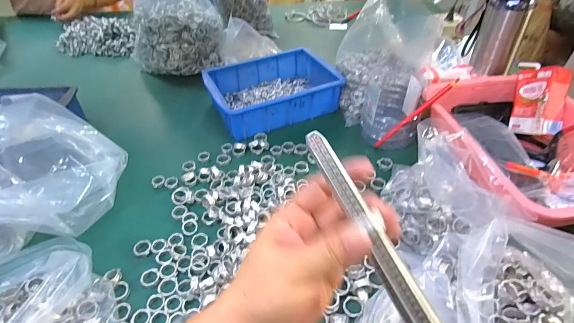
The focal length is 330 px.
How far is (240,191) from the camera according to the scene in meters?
0.499

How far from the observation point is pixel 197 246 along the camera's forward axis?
1.450ft

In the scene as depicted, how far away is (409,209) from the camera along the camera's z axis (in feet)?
1.427

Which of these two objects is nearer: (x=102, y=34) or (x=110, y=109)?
(x=110, y=109)

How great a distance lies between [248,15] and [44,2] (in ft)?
2.272

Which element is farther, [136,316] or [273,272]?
[136,316]

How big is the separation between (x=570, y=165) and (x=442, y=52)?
0.330 metres

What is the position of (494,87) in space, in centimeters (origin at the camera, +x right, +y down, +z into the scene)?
(37.0, -13.1, 59.4)

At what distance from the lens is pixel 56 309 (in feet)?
1.104

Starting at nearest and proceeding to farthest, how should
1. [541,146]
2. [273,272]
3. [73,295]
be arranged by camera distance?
[273,272]
[73,295]
[541,146]

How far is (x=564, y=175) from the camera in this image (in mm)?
471

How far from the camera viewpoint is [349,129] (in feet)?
2.095

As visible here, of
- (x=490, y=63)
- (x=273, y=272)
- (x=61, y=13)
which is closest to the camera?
(x=273, y=272)

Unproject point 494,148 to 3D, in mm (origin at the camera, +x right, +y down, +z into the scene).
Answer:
(321, -20, 516)

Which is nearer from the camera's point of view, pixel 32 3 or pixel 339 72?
pixel 339 72

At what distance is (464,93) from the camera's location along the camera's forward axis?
603 millimetres

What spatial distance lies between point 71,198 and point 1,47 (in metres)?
0.723

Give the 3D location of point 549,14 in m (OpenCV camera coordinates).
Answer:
(1.193, -0.668, 1.515)

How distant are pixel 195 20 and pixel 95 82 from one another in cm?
28.9

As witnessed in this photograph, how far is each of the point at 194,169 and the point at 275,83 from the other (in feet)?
0.903

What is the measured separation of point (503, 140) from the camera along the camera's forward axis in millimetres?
525

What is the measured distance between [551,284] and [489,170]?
139 mm

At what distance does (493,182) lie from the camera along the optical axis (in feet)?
1.351
